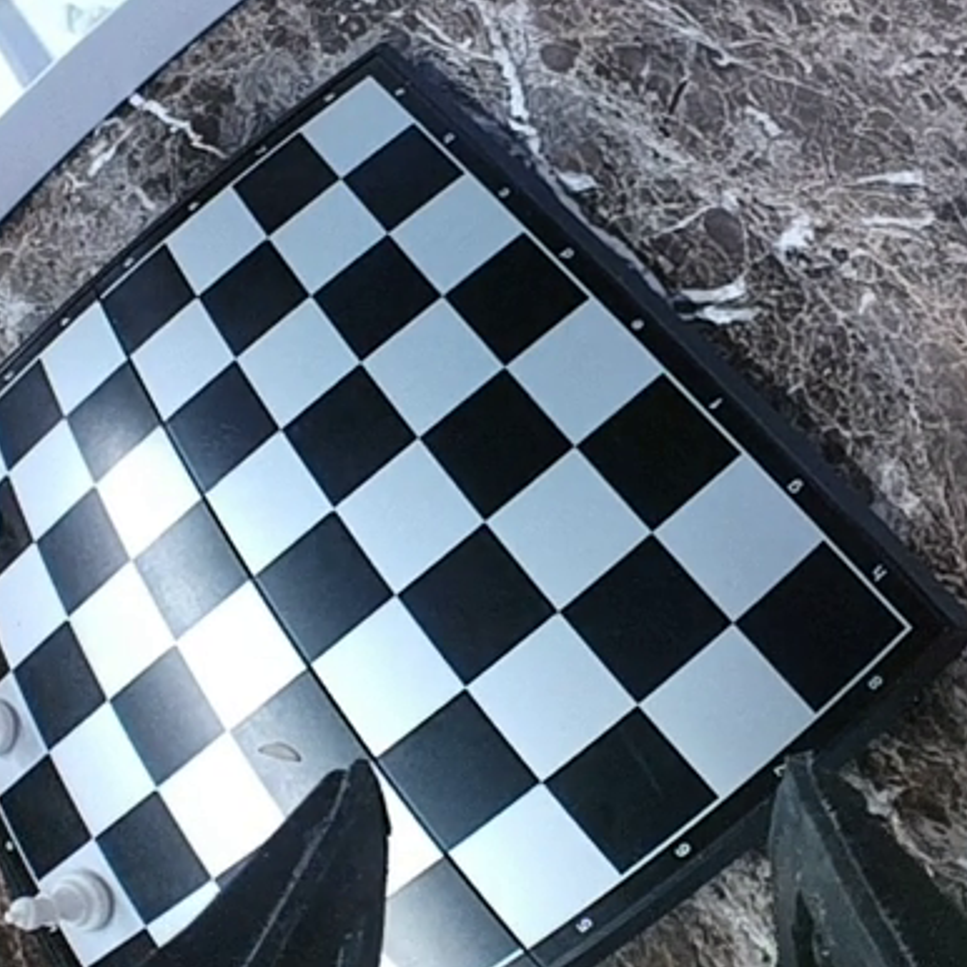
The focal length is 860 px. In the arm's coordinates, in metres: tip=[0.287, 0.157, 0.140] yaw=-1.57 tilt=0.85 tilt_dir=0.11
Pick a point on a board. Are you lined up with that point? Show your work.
Board: pixel (367, 469)
Where the gripper would land, going straight down: (637, 763)
Offset right in the picture ≈ -0.074 m
Offset up in the picture ≈ 0.079 m
Picture right, in the arm's axes = (cos(yaw), sin(yaw)) = (cos(-1.57), sin(-1.57)) = (0.001, -1.000)
Picture up, in the arm's axes = (-sin(yaw), cos(yaw)) = (1.000, 0.001)
Move = offset right × picture right + offset up × picture up = -0.074 × (0.001, -1.000) + 0.079 × (1.000, 0.001) = (0.079, 0.074) m
Goal = tip + move = (0.287, 0.157) + (0.079, 0.074) = (0.366, 0.231) m
Length of the move = √(0.079² + 0.074²) = 0.108 m
Lined up (within 0.02 m)? 0.108 ≥ 0.02, so no
